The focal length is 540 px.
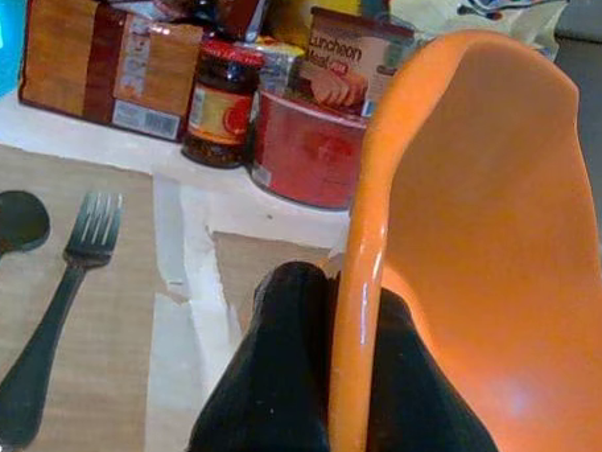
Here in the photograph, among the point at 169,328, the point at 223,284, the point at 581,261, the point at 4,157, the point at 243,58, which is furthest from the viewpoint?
the point at 243,58

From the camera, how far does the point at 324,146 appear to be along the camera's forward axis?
1.500 feet

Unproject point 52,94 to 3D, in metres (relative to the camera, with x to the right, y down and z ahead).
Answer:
(-0.243, -0.128, 0.517)

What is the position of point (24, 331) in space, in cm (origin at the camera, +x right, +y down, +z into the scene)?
(-11.8, 4.5, 21.9)

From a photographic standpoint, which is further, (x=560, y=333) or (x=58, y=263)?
(x=58, y=263)

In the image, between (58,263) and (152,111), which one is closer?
(58,263)

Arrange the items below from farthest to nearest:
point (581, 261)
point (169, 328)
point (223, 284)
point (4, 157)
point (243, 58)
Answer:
1. point (243, 58)
2. point (4, 157)
3. point (223, 284)
4. point (169, 328)
5. point (581, 261)

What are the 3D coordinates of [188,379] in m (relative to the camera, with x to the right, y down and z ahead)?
(-0.048, 0.066, 0.223)

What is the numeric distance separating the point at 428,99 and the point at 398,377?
1.78 inches

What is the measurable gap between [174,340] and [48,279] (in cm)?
7.3

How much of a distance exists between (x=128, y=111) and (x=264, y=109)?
5.88 inches

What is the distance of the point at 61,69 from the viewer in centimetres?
50.8

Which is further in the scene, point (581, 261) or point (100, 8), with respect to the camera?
point (100, 8)

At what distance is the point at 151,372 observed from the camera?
0.722ft

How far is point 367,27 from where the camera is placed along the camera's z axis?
1.432 ft

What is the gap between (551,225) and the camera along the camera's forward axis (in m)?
0.198

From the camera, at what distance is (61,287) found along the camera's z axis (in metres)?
0.255

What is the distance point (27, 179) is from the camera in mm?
357

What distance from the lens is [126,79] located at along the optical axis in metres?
0.517

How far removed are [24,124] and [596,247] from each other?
0.457m

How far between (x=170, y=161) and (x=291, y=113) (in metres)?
0.124

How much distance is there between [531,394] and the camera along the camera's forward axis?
0.691ft

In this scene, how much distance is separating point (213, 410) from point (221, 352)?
18.9 centimetres
